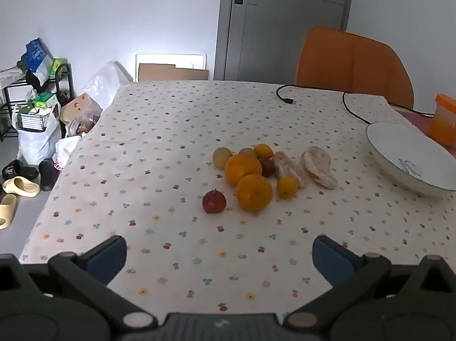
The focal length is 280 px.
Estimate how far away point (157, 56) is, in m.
1.672
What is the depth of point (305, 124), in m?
0.495
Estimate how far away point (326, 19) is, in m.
1.600
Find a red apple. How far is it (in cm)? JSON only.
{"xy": [213, 201], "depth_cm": 29.0}
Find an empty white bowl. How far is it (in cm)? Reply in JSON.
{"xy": [417, 161], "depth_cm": 42.5}
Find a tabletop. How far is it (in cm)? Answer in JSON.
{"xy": [156, 130], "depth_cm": 42.9}
